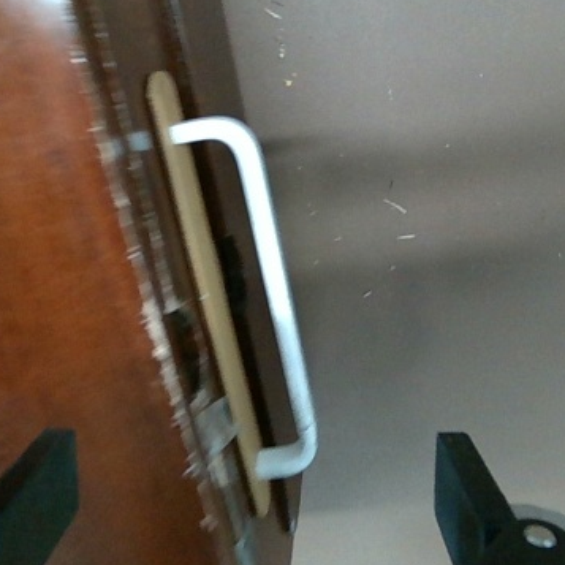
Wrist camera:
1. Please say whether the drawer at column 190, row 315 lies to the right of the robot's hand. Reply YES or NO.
NO
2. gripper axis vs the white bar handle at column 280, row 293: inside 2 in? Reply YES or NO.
YES
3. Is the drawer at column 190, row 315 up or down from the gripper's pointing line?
up
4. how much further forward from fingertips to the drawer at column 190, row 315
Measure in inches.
2.6 in
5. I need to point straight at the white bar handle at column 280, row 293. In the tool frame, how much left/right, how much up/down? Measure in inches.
right by 0.3 in, up by 1.1 in
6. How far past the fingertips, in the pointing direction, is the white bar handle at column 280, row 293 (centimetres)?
8.8 cm
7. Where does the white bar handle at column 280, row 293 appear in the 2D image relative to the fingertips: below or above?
above
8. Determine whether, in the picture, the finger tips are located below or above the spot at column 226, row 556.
above
